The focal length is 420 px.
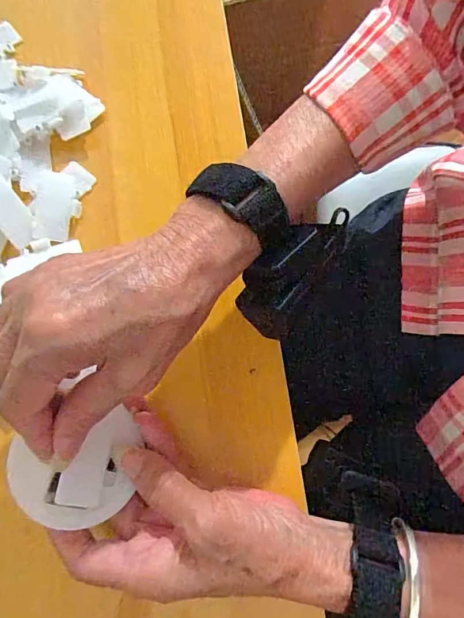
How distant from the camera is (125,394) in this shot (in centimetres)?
19.8

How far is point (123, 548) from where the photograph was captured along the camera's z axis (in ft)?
0.710

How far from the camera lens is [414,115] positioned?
21.6cm

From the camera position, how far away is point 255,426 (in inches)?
10.73

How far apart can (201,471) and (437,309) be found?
182 mm

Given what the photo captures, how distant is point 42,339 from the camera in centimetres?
16.6

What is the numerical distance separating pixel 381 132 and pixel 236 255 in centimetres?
10.1

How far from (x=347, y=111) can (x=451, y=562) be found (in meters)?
0.235

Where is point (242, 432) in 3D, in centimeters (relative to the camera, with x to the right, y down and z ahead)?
(0.6, 7.9, 27.0)

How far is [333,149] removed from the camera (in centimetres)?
21.2

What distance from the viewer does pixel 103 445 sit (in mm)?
237

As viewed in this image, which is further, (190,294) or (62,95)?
(62,95)

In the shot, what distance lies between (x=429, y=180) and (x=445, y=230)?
0.080 m

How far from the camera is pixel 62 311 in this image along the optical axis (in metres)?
0.172

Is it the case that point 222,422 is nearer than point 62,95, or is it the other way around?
point 222,422

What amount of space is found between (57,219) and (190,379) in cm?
14.4

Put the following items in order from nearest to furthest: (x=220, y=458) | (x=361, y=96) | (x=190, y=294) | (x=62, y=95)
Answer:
(x=190, y=294) → (x=361, y=96) → (x=220, y=458) → (x=62, y=95)

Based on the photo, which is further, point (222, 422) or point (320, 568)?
point (222, 422)

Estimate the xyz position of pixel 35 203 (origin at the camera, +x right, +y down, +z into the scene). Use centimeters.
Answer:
(-13.6, -7.3, 29.2)

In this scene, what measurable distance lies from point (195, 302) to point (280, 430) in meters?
0.125

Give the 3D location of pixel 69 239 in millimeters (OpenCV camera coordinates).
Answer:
(-112, -48, 291)

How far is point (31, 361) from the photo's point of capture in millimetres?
169

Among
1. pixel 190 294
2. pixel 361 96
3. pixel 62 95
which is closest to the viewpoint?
pixel 190 294
